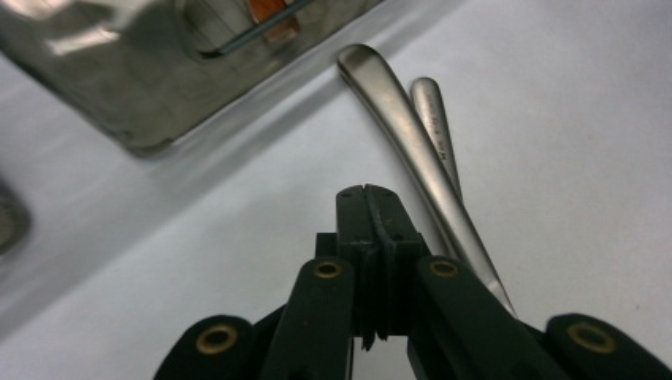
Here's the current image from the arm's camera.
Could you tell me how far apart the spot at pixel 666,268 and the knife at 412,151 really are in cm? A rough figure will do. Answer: Somewhere around 12 centimeters.
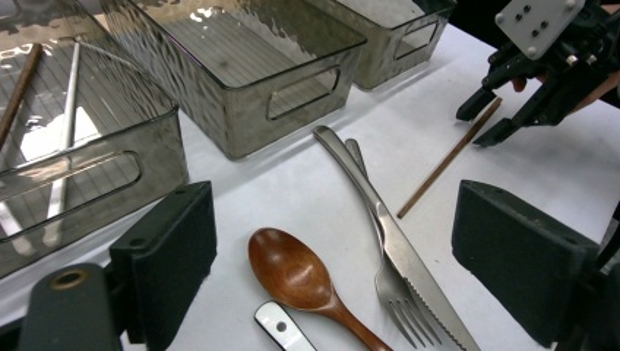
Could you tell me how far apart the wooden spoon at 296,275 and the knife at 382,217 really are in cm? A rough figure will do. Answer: Somewhere around 9 centimeters.
